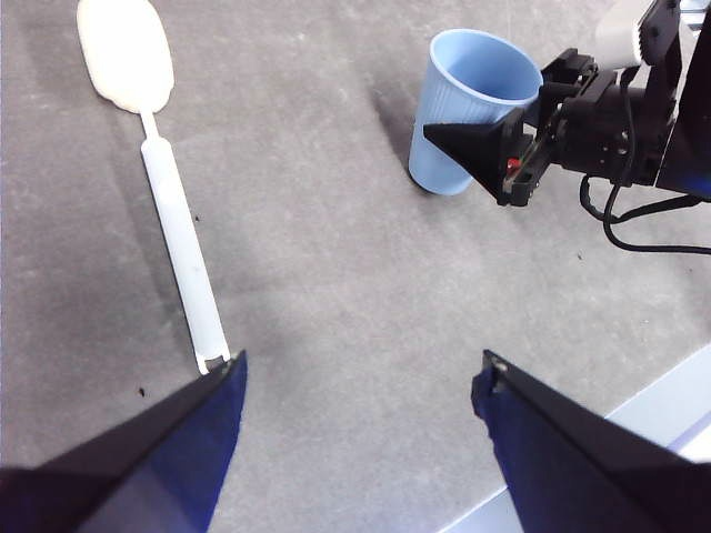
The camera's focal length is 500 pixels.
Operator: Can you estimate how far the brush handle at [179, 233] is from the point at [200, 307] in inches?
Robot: 2.0 inches
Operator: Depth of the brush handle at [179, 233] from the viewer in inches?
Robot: 12.8 inches
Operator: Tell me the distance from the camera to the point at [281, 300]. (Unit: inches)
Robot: 13.5 inches
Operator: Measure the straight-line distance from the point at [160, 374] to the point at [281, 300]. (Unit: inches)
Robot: 3.5 inches
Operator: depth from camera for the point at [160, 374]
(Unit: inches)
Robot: 11.6 inches
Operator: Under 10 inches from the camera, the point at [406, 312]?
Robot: no
